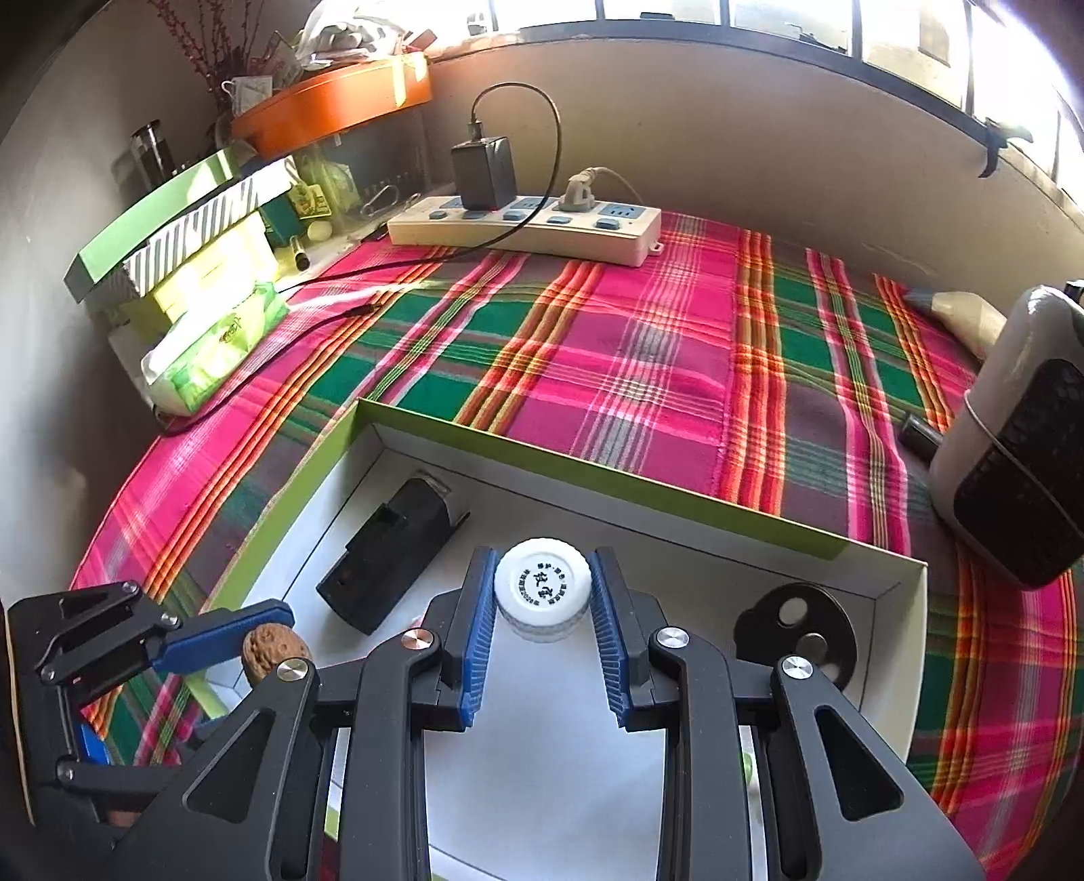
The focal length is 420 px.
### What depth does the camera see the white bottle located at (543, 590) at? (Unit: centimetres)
Roughly 10.7 centimetres.

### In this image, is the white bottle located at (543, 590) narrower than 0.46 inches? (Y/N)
N

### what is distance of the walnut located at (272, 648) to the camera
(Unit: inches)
That's 4.0 inches.

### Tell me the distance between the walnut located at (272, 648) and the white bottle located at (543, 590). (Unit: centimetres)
Looks like 8.9 centimetres.

